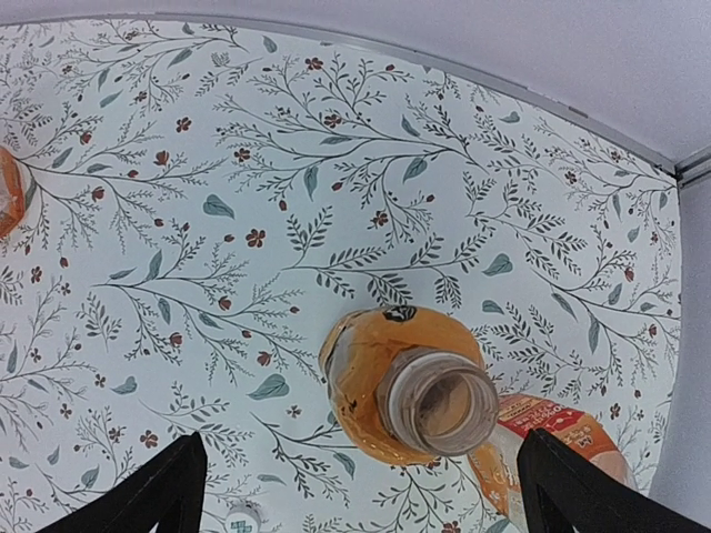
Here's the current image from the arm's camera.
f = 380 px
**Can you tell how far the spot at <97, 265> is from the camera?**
roughly 0.291 m

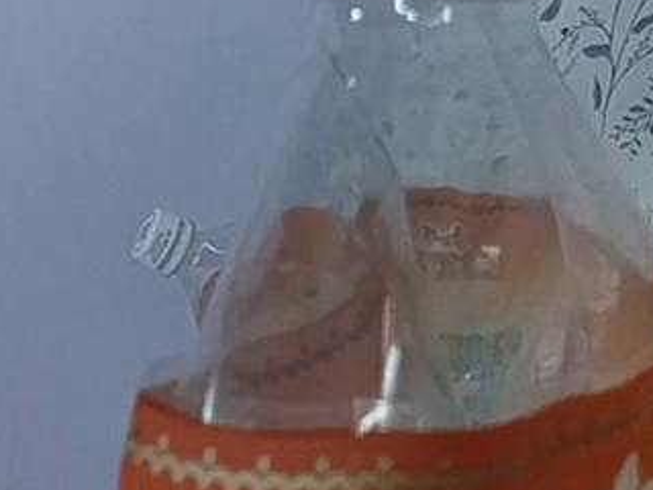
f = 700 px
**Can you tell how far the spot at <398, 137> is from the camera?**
roughly 0.060 m

